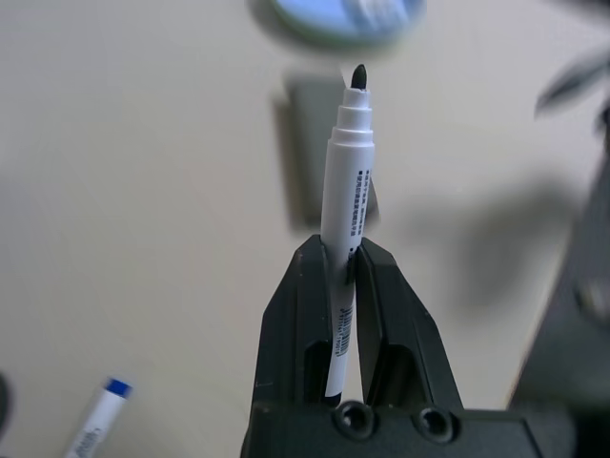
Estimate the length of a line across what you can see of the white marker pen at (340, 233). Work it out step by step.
Real size ≈ 1.3 cm
Edges: (321, 232), (361, 236)
Apparent size = √((361 - 321)² + (236 - 232)²) = 40 px
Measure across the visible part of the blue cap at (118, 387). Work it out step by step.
Real size ≈ 1.4 cm
Edges: (108, 383), (129, 392)
Apparent size = √((129 - 108)² + (392 - 383)²) = 23 px
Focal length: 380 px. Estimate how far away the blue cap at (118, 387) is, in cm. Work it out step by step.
Depth = focal length · real size / apparent size = 380 · 1.4 / 23 = 23.1 cm
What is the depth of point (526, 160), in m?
0.397
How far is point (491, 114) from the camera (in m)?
0.427
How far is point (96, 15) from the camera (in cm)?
40.2
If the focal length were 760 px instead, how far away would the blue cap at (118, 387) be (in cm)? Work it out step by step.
Depth = focal length · real size / apparent size = 760 · 1.4 / 23 = 46.3 cm
